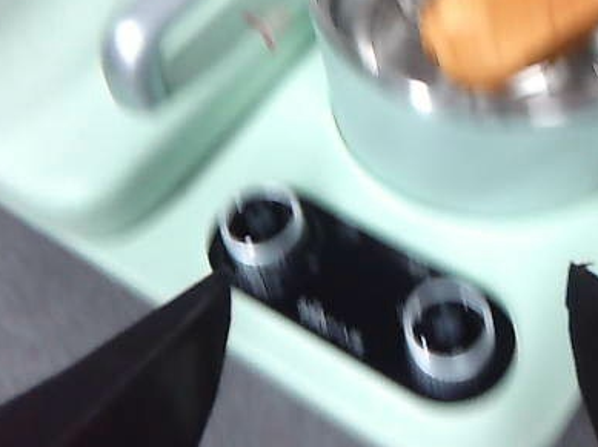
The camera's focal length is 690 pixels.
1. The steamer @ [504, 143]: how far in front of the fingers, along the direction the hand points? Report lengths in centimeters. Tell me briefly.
11.7 centimetres forward.
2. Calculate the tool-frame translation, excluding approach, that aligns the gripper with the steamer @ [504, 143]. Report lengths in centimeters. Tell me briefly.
Shift 3.7 centimetres to the right and 2.1 centimetres down.
